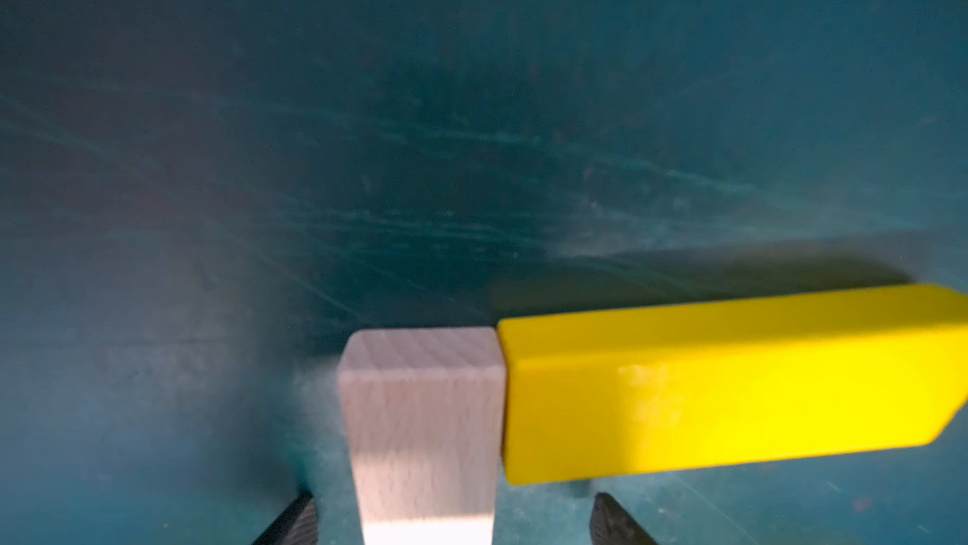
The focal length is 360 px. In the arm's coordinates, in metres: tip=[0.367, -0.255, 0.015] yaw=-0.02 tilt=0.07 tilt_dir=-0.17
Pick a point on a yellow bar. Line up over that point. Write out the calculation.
Yellow bar: at (644, 390)
Spot straight below the gripper: (455, 478)
Error right in the picture ~ 0.033 m
Error up in the picture ~ 0.042 m
Picture right, in the arm's axes = (cos(yaw), sin(yaw)) = (cos(-0.02), sin(-0.02)) = (1.000, -0.020)
Picture up, in the arm's axes = (-sin(yaw), cos(yaw)) = (0.020, 1.000)
Move = error right * picture right + error up * picture up = 0.033 * (1.000, -0.020) + 0.042 * (0.020, 1.000) = (0.034, 0.041) m
New position = tip + move = (0.367, -0.255) + (0.034, 0.041) = (0.401, -0.214) m
Length of the move = sqrt(0.034**2 + 0.041**2) = 0.053 m
Lined up before moving (within 0.02 m)? 0.053 >= 0.02, so no
